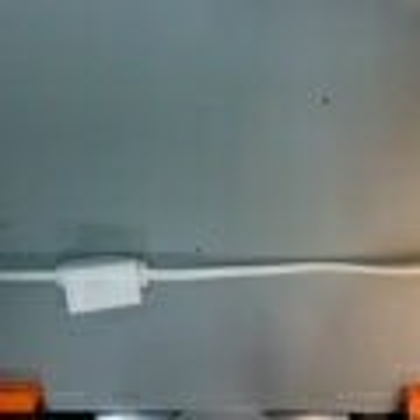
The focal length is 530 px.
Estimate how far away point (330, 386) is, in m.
0.386
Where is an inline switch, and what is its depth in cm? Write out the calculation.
Position in the image: (99, 281)
Edges: (65, 288), (145, 276)
Apparent span = sqrt((145 - 65)^2 + (288 - 276)^2) = 81 px
Actual span ≈ 4.9 cm
Depth = focal length * actual span / apparent span = 530 * 4.9 / 81 = 32.1 cm
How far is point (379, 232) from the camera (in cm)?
33.9
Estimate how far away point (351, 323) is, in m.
0.365
